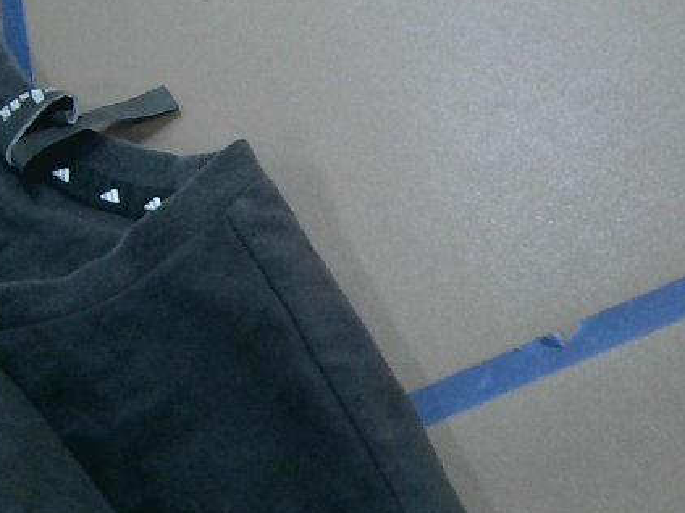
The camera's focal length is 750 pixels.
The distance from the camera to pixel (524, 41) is twenty-four centimetres.
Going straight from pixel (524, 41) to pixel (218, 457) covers sixteen centimetres.
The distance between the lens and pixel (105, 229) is twenty-four centimetres.
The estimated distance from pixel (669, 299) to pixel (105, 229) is sixteen centimetres.
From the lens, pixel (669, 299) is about eighteen centimetres away.
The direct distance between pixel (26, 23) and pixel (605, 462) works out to twenty-seven centimetres.
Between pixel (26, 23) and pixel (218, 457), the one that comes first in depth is pixel (218, 457).
